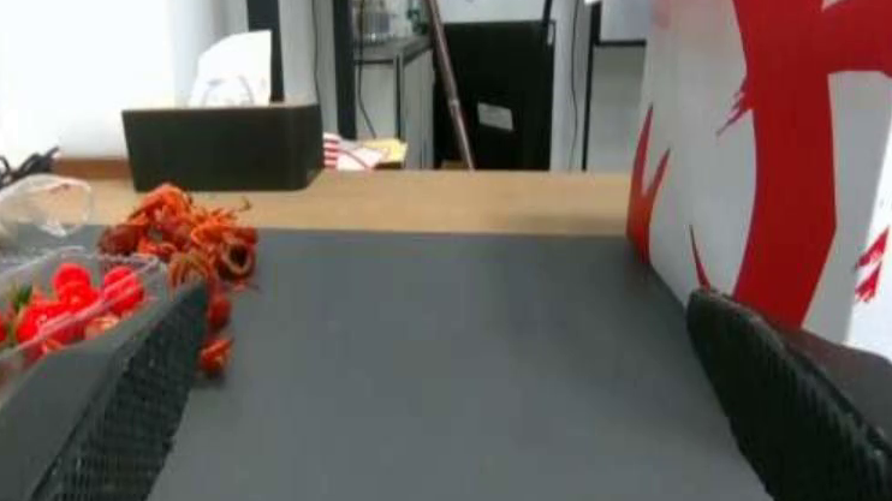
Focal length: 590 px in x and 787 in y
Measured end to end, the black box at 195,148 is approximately 24.7cm.
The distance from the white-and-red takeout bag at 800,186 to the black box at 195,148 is 64.8cm.
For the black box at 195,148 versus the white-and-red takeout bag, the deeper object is the black box.
